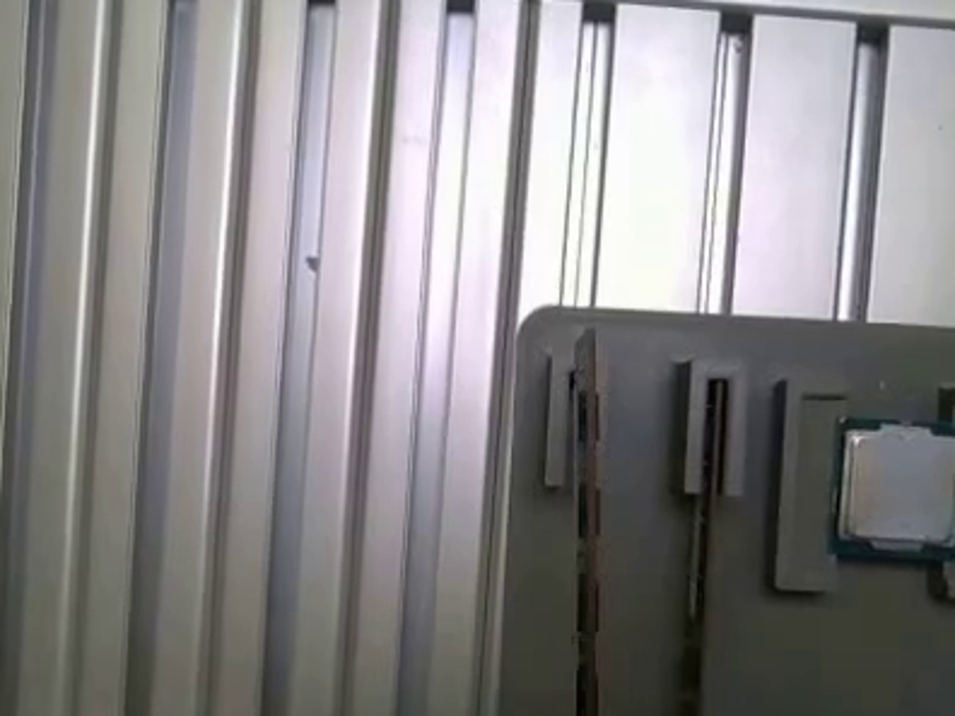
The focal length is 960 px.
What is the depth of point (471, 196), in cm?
27.3
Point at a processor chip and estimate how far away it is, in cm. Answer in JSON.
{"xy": [895, 468], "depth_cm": 25.7}
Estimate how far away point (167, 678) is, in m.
0.277
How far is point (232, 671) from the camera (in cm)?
27.7
